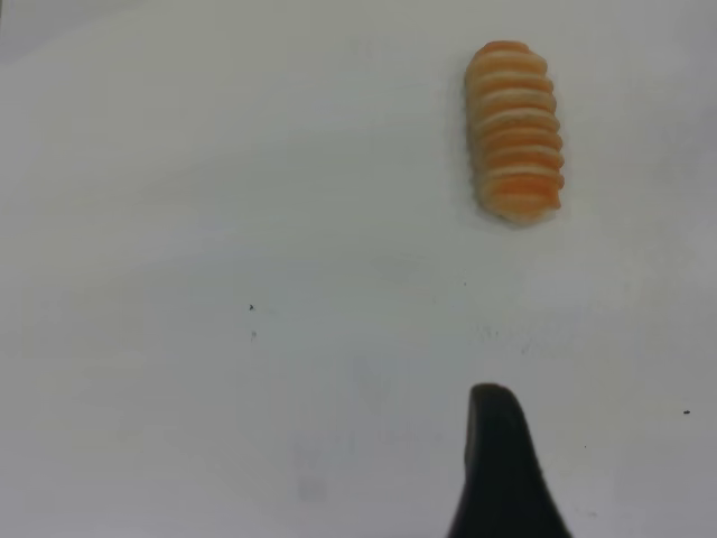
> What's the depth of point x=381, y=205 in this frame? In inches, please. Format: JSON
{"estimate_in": 20.4}
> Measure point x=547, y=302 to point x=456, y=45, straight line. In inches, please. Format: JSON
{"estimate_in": 9.2}
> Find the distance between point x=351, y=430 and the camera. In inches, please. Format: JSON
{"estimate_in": 17.9}
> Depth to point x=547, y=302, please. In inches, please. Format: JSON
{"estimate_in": 18.9}
